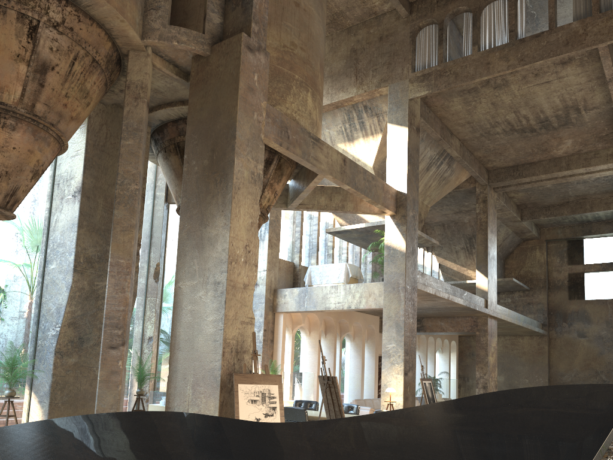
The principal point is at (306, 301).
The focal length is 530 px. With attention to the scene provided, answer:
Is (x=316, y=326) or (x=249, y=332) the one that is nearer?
(x=249, y=332)

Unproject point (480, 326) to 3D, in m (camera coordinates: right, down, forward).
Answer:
(6.36, 0.93, 19.25)

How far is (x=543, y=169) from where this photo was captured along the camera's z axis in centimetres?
1868

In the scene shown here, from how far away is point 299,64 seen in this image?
1048 cm

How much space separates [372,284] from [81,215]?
7.63m

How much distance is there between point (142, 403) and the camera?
10.6 metres

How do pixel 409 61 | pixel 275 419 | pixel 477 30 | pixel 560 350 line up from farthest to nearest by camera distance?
pixel 560 350
pixel 409 61
pixel 477 30
pixel 275 419

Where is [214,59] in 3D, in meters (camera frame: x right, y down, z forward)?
(-1.40, -3.67, 7.99)

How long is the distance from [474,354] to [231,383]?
77.2ft

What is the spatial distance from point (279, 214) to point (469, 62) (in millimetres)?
6837

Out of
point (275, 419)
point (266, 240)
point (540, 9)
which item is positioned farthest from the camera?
point (540, 9)

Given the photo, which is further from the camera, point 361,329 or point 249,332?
point 361,329

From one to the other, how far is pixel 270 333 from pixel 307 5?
8832 mm

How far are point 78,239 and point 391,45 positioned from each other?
10.1 meters

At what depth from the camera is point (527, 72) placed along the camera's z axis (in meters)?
13.4

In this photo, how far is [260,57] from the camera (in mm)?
8002

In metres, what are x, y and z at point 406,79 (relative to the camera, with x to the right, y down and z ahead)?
(2.64, -5.87, 13.96)

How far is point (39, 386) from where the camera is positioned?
931 cm

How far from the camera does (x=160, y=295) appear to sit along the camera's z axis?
43.6 ft

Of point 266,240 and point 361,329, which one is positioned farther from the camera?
point 361,329

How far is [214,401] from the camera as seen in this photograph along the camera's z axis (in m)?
7.06

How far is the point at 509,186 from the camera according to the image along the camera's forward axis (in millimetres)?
19969

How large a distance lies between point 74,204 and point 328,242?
1074 cm
